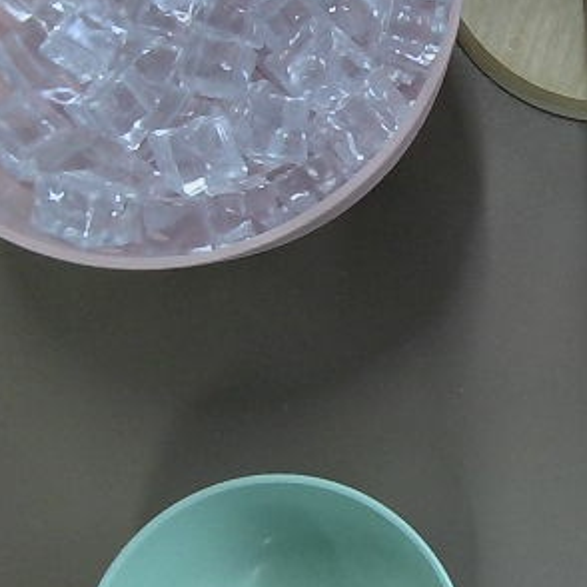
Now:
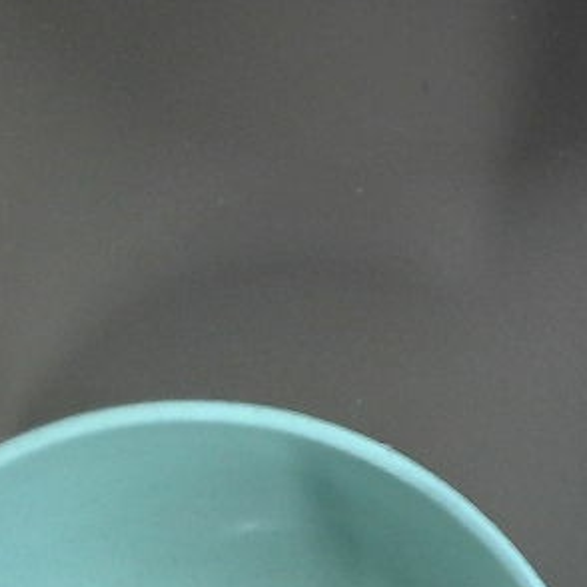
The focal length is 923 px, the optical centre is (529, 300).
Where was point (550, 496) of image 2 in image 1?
[428, 529]
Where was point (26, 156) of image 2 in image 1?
[120, 439]
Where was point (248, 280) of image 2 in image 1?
[247, 467]
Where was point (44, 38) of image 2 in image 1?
[113, 378]
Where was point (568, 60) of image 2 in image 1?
[374, 310]
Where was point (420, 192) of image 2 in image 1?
[320, 397]
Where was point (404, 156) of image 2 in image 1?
[307, 382]
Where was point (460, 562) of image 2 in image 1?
[386, 574]
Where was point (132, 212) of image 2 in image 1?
[181, 451]
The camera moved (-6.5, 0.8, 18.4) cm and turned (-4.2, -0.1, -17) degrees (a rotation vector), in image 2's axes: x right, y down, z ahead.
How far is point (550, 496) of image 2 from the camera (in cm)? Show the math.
Match in image 1: (428, 529)
Lens distortion: small
Corrected for the turn = (428, 529) rotated by (4.2, 0.1, 17) degrees = (379, 421)
Disparity in x = 379 − 550 = -171 px
Pixels from centre = 379 − 529 = -150 px
Depth = (focal length × move right − pixels from centre × move ahead) / disparity = (923 × (-6.5) − (-150) × 18.4) / (-171) = (-5999.5 − (-2760)) / (-171) = -3239.5 / (-171) = 18.9 cm
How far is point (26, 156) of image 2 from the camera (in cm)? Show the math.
Match in image 1: (120, 439)
Lens distortion: small
Corrected for the turn = (120, 439) rotated by (4.2, 0.1, 17) degrees = (111, 247)
Disparity in y = 247 − 156 = 91 px
Pixels from centre = 247 − 300 = -53 px
Depth = (focal length × move down − pixels from centre × move ahead) / disparity = (923 × 0.8 − (-53) × 18.4) / 91 = (738.4 − (-975.2)) / 91 = 1713.6 / 91 = 18.8 cm
